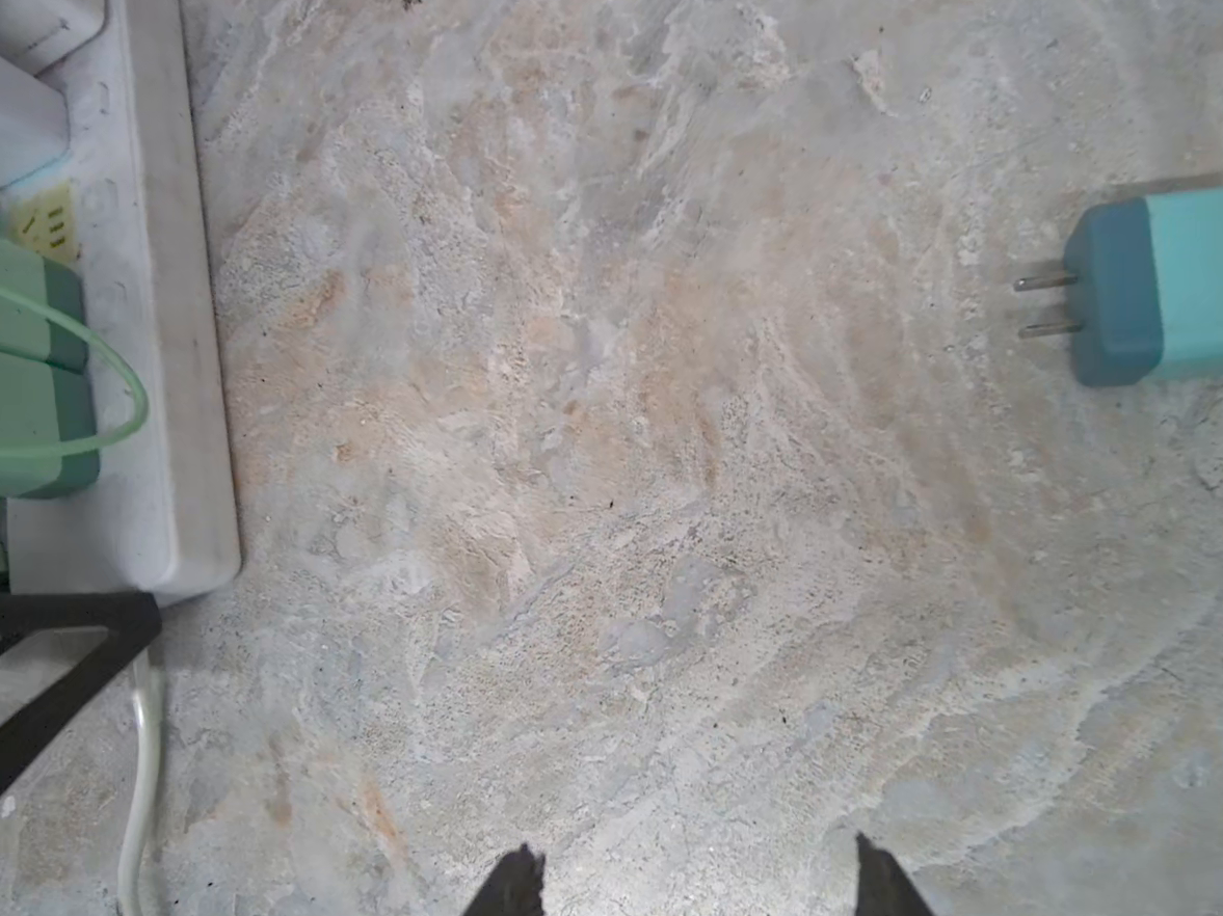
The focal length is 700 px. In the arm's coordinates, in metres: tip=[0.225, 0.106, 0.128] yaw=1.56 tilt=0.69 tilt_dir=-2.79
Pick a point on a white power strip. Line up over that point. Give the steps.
White power strip: at (145, 530)
Spot straight below the gripper: (803, 744)
Gap right in the picture: about -0.228 m
Gap up in the picture: about 0.067 m
Picture right, in the arm's axes = (cos(yaw), sin(yaw)) = (cos(1.56), sin(1.56)) = (0.011, 1.000)
Picture up, in the arm's axes = (-sin(yaw), cos(yaw)) = (-1.000, 0.011)
Move = gap right * picture right + gap up * picture up = -0.228 * (0.011, 1.000) + 0.067 * (-1.000, 0.011) = (-0.070, -0.227) m
Target = tip + move = (0.225, 0.106) + (-0.070, -0.227) = (0.155, -0.121) m
Length of the move = sqrt((-0.070)^2 + (-0.227)^2) = 0.238 m
Lined up before moving (within 0.02 m)? 0.238 >= 0.02, so no
